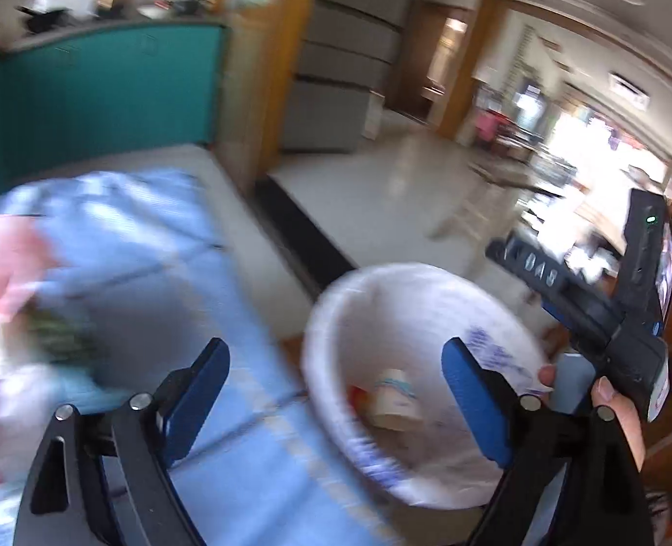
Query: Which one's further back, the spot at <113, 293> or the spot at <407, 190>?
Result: spot at <407, 190>
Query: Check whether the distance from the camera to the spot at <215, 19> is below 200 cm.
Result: yes
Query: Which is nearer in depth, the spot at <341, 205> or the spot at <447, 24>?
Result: spot at <341, 205>
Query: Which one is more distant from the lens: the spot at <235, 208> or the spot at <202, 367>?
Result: spot at <235, 208>
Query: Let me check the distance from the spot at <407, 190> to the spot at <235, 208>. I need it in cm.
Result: 109.4
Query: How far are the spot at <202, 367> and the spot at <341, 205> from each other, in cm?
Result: 138.3
